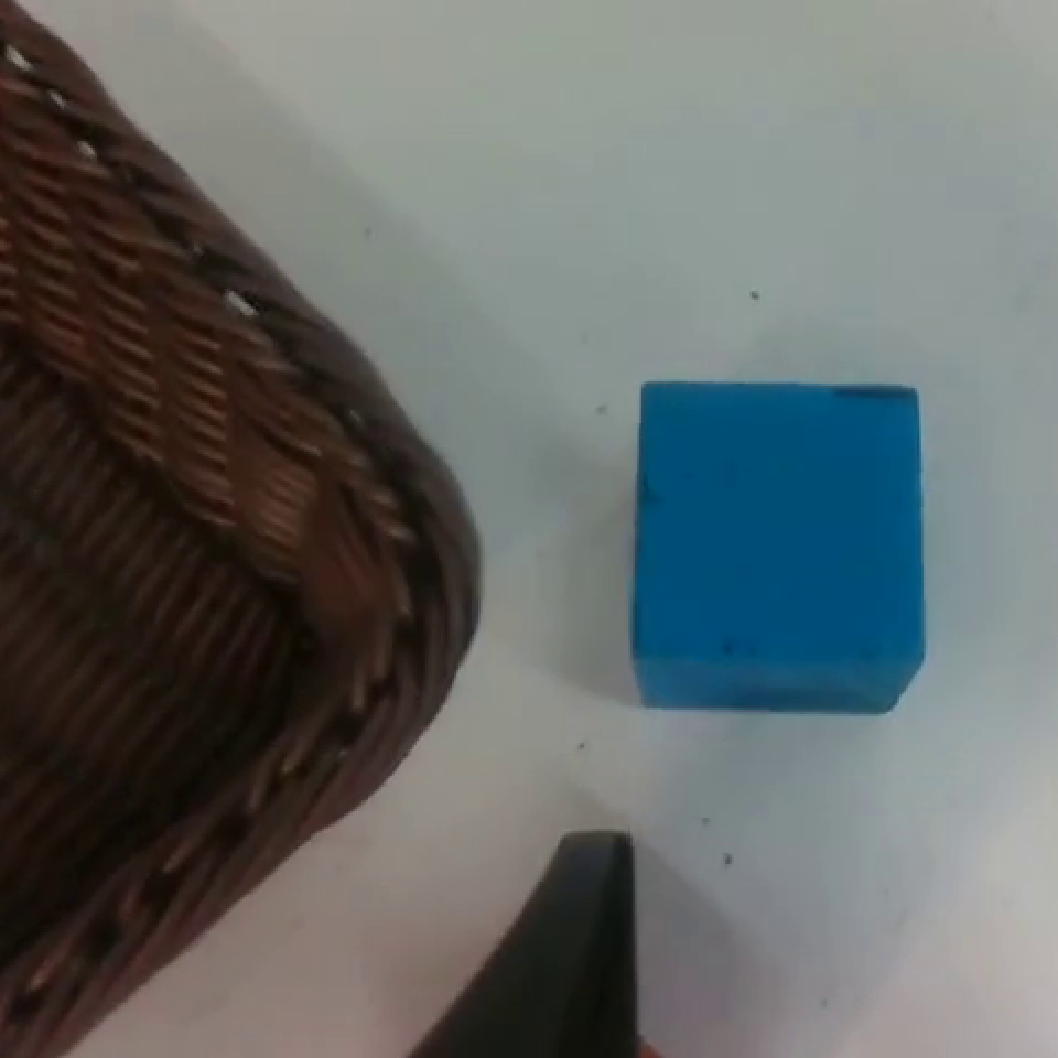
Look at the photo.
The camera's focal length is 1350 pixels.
The physical width of the blue cube comes out to 5cm.
The range from the camera to the blue cube is 22cm.
